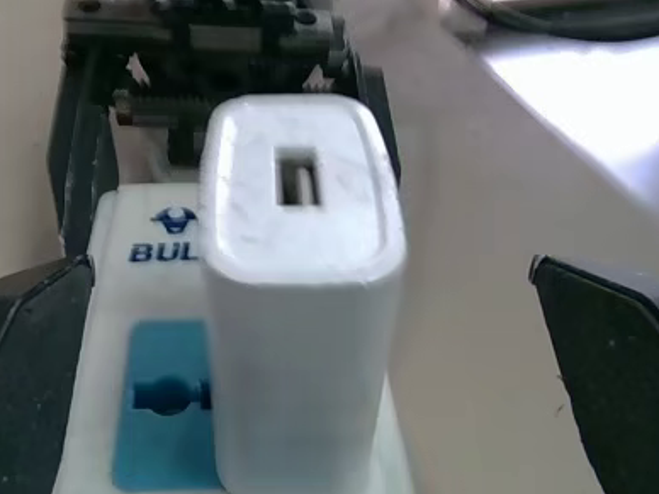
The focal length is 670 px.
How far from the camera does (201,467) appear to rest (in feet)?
0.363

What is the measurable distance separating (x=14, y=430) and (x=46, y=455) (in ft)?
0.050

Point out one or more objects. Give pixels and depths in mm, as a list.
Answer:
- white charger [299, 296]: 83 mm

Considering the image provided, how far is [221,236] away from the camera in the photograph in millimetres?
86

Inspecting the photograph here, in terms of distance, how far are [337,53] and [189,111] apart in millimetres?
46

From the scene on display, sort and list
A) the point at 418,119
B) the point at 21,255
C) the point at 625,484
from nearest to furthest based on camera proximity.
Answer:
the point at 625,484 → the point at 21,255 → the point at 418,119

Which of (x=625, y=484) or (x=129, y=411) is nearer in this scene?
(x=625, y=484)

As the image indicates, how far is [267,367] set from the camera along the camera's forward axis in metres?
0.091

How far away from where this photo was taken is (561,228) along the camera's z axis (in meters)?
0.215

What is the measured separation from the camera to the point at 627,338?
8.4cm

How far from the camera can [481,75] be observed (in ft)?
0.925

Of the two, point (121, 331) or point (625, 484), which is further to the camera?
point (121, 331)

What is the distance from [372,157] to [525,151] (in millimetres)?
155

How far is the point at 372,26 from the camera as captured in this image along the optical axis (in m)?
0.320

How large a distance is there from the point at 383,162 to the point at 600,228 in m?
0.135

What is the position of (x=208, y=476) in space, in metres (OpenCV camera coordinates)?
(-0.020, 0.038, 0.110)

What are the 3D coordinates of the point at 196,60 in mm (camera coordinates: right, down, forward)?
(-37, -52, 181)

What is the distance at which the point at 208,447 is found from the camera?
0.114 m
